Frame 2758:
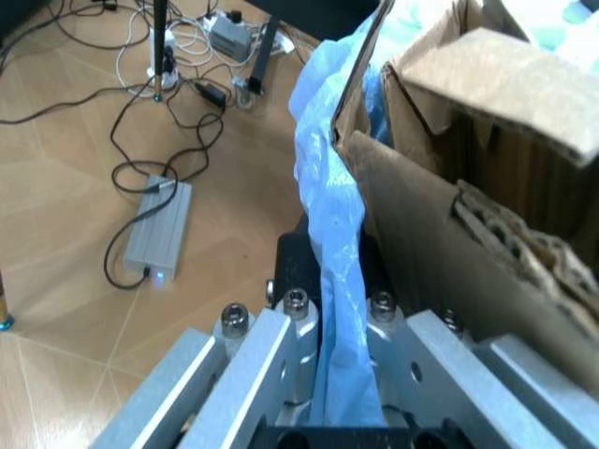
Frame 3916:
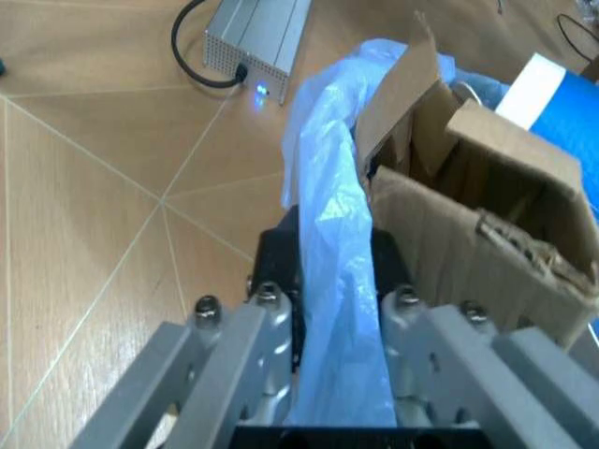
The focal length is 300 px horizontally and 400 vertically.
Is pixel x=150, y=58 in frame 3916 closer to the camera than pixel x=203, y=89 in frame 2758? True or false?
true
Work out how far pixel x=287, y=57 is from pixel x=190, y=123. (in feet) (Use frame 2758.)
2.4 feet
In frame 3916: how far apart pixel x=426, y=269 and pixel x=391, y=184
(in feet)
0.1 feet
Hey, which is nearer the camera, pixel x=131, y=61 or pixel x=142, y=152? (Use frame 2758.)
pixel x=142, y=152
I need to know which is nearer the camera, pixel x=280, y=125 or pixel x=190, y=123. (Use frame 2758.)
pixel x=190, y=123
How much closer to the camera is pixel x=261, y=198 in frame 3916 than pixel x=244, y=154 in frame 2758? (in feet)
2.6 feet
